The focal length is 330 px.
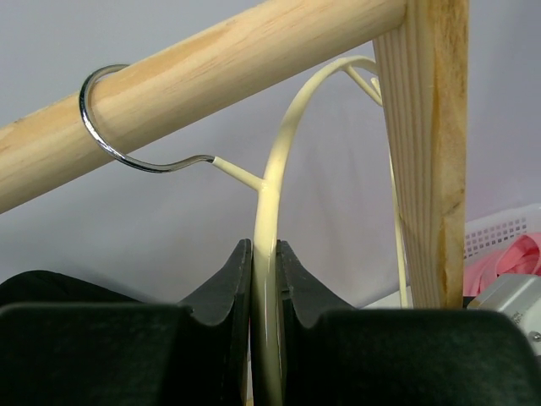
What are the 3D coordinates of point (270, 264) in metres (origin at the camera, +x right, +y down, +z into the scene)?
(0.000, 0.022, 0.126)

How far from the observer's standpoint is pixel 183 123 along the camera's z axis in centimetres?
12.4

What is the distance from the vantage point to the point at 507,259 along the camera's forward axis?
0.496 m

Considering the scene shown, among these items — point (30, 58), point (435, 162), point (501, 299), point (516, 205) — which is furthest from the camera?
point (516, 205)

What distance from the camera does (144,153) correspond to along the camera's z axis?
0.373 metres

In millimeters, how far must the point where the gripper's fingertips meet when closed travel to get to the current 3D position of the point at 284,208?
313

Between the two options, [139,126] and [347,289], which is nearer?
[139,126]

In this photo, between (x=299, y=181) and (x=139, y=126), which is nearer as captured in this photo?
(x=139, y=126)

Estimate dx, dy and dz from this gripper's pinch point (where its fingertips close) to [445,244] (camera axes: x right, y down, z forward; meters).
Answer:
(0.102, 0.003, 0.039)

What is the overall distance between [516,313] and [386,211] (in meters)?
0.343

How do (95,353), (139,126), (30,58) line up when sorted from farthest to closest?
(30,58)
(139,126)
(95,353)

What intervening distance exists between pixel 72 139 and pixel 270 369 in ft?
0.336

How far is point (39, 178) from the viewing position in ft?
0.394

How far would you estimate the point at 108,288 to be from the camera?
1.522 feet

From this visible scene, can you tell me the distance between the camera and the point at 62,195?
1.226 feet

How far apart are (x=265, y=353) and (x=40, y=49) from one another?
34.1 centimetres

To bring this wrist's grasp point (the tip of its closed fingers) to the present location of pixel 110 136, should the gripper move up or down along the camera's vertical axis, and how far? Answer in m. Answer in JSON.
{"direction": "up", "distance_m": 0.044}

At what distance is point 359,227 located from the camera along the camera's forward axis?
52.1 cm

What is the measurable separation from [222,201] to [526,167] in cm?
50.6

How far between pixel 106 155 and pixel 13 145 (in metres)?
0.032

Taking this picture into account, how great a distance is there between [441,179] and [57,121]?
16.4 centimetres

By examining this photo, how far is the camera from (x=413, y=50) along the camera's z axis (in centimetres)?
12.7

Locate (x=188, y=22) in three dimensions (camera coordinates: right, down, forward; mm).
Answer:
(-81, -177, 314)

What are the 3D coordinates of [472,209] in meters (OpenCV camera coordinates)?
(0.348, 0.006, 0.568)

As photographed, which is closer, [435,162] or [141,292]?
[435,162]

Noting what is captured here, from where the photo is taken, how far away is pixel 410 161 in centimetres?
17.6

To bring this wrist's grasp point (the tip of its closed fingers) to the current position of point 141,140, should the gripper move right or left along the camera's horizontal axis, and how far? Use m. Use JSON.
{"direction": "left", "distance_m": 0.047}
